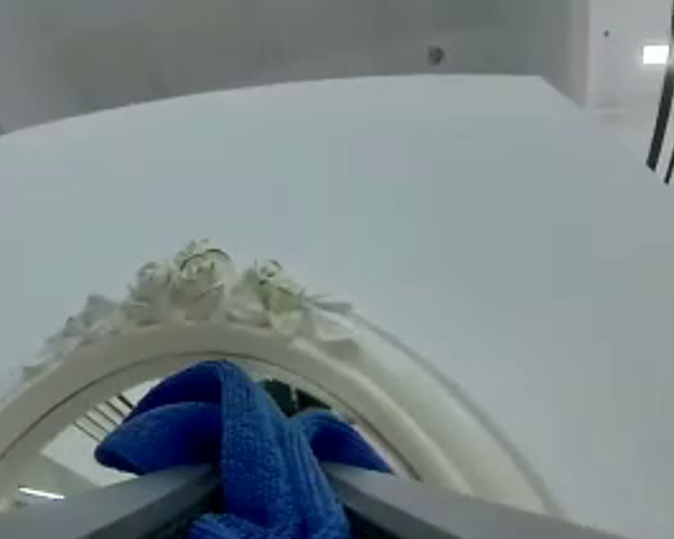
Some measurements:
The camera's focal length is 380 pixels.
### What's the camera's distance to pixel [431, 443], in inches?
approximately 8.0 inches

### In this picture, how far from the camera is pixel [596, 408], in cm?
approximately 22.8 centimetres

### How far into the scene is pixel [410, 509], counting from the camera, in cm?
approximately 7.6 centimetres

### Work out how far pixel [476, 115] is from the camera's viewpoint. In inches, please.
approximately 22.4 inches

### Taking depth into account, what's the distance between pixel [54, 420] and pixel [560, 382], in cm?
approximately 39.4 centimetres

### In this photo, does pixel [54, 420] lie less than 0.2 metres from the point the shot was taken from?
no

